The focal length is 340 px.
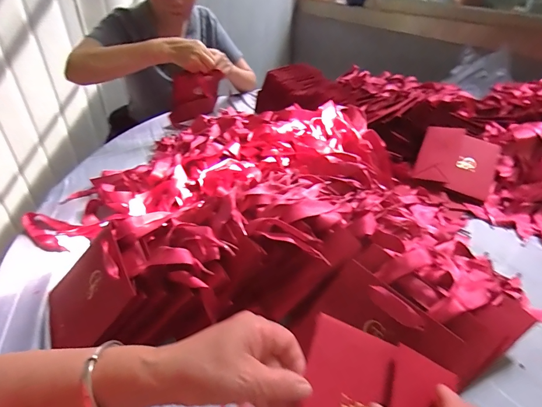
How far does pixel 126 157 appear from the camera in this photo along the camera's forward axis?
0.78 metres

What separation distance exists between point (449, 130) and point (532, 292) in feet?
1.15

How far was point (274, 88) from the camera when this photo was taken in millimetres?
894

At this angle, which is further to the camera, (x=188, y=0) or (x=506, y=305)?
(x=188, y=0)

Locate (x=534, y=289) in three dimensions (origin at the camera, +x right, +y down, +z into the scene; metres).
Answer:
(0.384, 0.126, 0.490)

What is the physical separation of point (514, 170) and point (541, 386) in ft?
1.41

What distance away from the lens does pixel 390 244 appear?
415 millimetres

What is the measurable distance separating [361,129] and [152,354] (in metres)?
0.53

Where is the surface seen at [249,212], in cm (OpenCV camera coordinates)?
(-2.8, 1.2, 44.1)

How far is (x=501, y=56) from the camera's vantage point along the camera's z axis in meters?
1.04

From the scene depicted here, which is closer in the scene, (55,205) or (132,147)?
(55,205)

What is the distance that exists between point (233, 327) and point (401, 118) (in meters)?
0.67

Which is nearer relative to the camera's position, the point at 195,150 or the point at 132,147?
the point at 195,150

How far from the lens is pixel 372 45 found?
1337mm

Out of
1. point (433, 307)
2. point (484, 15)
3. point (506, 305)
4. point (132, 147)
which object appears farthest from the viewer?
point (484, 15)

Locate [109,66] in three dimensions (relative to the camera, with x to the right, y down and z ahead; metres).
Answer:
(-0.364, -0.307, 0.754)

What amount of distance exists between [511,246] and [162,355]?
1.901 feet

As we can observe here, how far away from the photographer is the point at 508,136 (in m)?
0.69

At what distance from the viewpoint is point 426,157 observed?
67.3cm

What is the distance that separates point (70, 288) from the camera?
413mm

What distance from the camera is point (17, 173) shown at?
1.34m

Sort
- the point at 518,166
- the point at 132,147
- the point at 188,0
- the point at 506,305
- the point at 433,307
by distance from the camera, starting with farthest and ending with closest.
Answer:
the point at 188,0 > the point at 132,147 > the point at 518,166 > the point at 506,305 > the point at 433,307

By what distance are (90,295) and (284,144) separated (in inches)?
14.38
